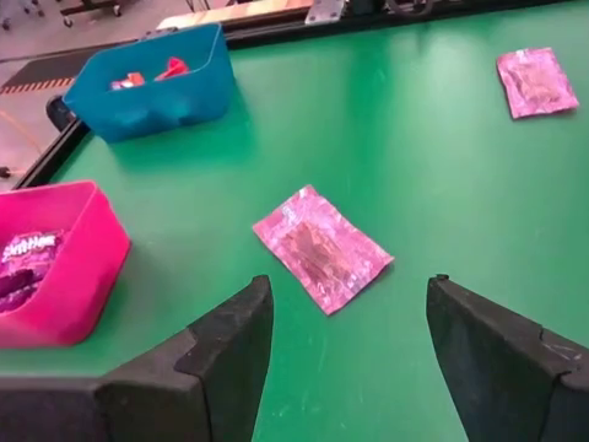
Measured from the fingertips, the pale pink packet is 20.4 centimetres away.
